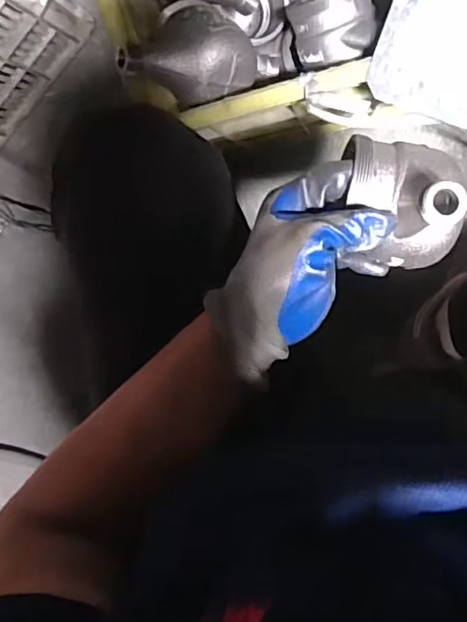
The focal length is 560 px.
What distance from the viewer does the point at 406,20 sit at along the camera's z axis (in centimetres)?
42.0

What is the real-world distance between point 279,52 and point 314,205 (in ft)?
0.89

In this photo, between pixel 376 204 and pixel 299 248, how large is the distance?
0.209 feet

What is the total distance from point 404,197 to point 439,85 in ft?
0.51

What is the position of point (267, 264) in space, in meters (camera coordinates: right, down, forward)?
(0.021, -0.029, 0.324)

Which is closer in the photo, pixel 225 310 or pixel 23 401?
pixel 225 310

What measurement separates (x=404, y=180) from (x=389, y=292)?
450 mm

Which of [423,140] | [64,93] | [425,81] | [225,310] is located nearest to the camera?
[225,310]

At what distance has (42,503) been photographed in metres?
0.35

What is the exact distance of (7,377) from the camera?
904 millimetres

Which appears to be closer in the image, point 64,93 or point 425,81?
point 425,81

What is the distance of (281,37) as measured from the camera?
53.5cm

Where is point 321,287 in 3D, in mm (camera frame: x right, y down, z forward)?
(52, -16, 329)

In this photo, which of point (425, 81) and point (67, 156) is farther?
point (425, 81)

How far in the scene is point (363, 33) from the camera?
46.0 cm

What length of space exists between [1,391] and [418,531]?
794 millimetres

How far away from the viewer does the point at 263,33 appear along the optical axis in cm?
58.1

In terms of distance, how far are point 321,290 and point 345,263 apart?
0.231 feet

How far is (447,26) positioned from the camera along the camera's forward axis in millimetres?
417

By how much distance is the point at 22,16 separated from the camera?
646mm

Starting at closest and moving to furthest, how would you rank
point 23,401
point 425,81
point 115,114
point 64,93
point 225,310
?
point 225,310 → point 115,114 → point 425,81 → point 64,93 → point 23,401

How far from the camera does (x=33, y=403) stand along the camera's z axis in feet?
3.01

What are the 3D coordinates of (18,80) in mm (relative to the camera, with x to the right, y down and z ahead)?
(-284, -311, 743)
